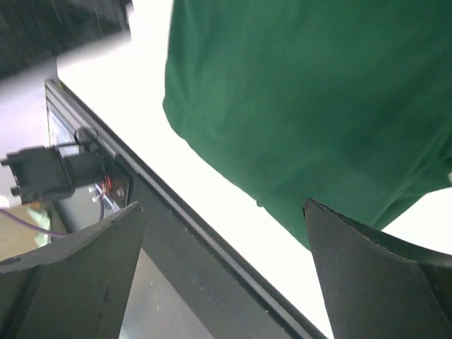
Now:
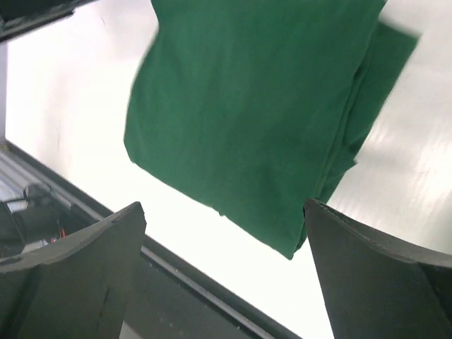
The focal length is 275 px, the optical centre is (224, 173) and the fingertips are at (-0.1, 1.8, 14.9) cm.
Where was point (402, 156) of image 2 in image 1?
out of view
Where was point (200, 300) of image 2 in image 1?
[229, 272]
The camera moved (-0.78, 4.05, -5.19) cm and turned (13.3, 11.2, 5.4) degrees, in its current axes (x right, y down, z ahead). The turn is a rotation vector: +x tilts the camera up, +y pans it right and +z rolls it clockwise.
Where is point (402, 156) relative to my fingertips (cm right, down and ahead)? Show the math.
Same point in image 1: out of view, so can't triangulate
Depth by eye ≈ 23.5 cm
Right of the camera ≈ 15.4 cm
Down from the camera ≈ -1.5 cm
Offset = (right, down, depth) − fingertips = (15.4, -1.5, 23.5) − (-0.1, 1.8, 14.9) = (15.5, -3.3, 8.6) cm
Is that point where the fingertips would close? no
